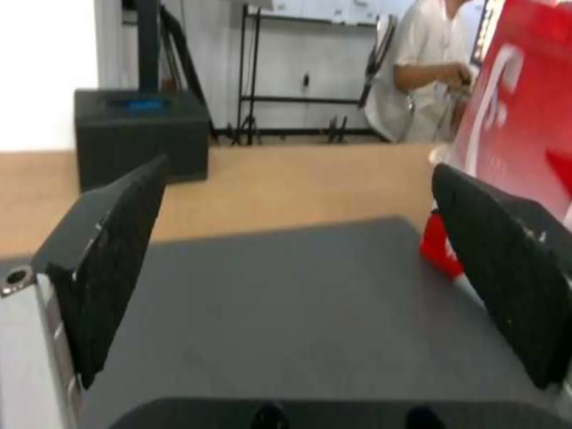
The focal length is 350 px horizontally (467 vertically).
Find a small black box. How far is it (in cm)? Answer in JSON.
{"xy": [128, 127], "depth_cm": 51.3}
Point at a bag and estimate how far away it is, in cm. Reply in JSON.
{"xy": [536, 129], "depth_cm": 32.1}
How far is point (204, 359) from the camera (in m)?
0.337
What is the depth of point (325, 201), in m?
0.615
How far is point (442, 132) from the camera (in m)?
1.890
